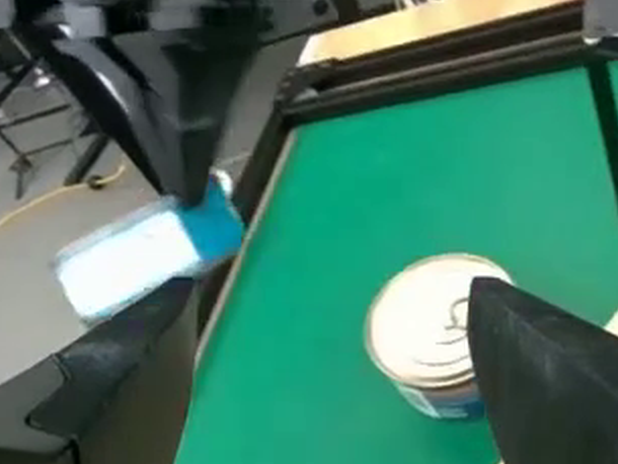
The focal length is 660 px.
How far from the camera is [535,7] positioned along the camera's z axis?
591 millimetres

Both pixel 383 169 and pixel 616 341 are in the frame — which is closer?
pixel 616 341

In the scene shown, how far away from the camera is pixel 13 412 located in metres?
0.062

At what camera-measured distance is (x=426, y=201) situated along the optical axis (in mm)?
484

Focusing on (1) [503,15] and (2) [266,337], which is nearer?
(2) [266,337]

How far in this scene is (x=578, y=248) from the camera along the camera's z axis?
1.296 feet

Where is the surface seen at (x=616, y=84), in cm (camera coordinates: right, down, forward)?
(22.2, -10.7, 47.6)

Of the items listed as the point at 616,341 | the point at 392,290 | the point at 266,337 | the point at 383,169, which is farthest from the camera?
the point at 383,169

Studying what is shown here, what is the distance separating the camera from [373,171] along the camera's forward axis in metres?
0.537

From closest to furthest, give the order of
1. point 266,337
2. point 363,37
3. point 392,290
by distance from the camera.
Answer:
point 392,290 → point 266,337 → point 363,37

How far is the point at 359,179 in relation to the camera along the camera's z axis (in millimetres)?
537

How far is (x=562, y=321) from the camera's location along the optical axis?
3.44 inches

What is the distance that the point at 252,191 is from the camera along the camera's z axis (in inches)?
23.05

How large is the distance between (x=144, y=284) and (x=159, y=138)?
55 millimetres

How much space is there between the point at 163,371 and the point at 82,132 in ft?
9.464

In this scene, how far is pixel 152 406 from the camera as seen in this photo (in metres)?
0.080

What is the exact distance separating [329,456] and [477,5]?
461 mm

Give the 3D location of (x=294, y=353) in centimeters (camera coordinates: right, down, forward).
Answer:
(-1.0, 8.0, 44.1)

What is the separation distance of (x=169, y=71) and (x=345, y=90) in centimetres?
41.7

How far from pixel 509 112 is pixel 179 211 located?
34.4 centimetres

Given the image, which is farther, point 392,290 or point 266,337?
point 266,337

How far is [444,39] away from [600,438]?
0.566 meters

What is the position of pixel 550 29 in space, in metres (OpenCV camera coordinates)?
(0.199, -0.168, 0.541)
